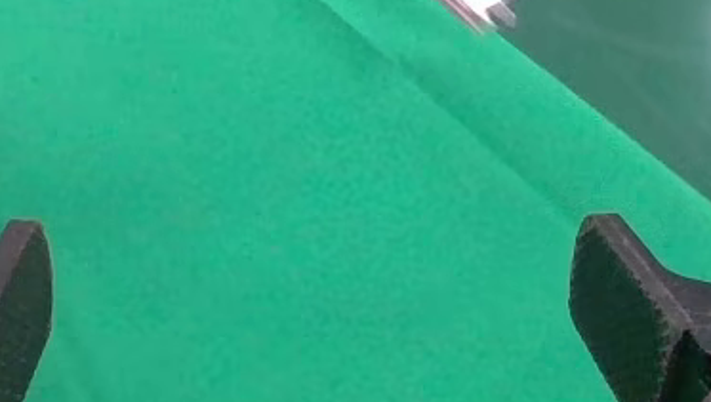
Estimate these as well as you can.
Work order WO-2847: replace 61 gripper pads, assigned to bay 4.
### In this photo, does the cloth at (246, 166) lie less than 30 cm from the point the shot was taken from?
No.

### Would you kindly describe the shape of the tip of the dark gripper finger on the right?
It is a blocky, angular tip with bevelled edges.

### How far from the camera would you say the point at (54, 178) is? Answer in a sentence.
The point at (54, 178) has a depth from the camera of 64.1 cm.

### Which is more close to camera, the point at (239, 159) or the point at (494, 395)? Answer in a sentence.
Of the point at (239, 159) and the point at (494, 395), the shallower in depth is the point at (494, 395).

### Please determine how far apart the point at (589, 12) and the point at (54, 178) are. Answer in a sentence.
Measured in 3D, the distance from the point at (589, 12) to the point at (54, 178) is 43.5 cm.

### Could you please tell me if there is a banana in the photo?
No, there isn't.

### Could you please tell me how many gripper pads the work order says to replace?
61 gripper pads

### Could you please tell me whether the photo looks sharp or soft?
Soft and slightly blurry

